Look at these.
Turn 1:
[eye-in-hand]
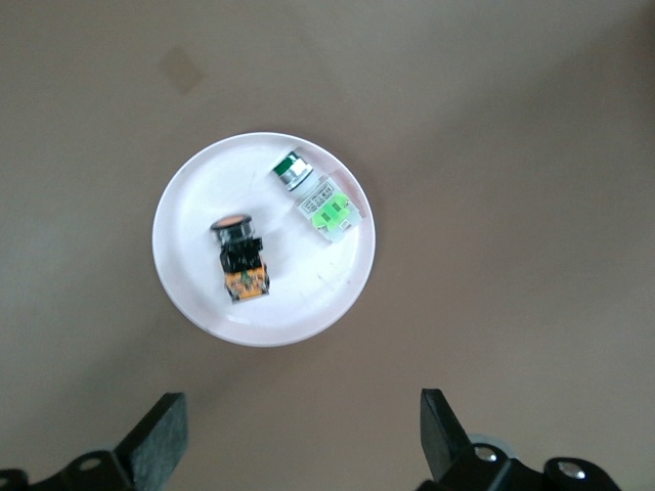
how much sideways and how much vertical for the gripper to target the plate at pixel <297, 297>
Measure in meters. Left: 0.021 m; up: 0.001 m
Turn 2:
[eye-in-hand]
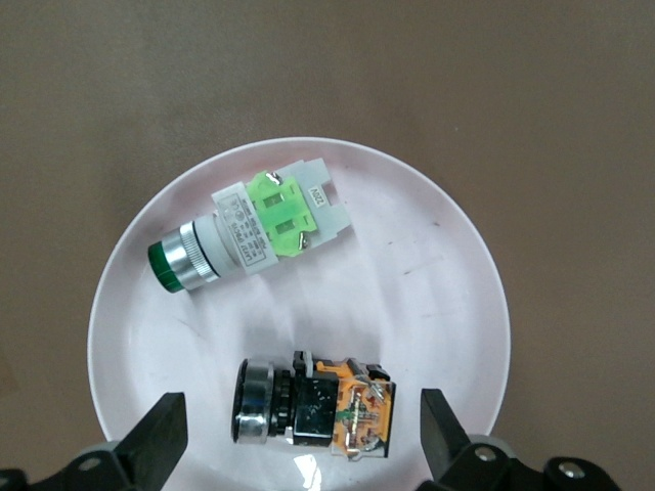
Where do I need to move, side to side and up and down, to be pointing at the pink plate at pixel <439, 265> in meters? Right: 0.063 m; up: 0.052 m
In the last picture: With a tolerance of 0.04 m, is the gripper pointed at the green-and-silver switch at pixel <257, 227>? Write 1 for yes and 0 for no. 0
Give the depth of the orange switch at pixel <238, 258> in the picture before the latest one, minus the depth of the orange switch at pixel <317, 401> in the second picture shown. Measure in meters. 0.157 m
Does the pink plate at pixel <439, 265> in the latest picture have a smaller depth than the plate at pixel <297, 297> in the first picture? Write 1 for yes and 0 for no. 1
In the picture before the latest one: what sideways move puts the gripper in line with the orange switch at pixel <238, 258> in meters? Left: 0.064 m
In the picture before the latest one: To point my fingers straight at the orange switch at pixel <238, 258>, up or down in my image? Up
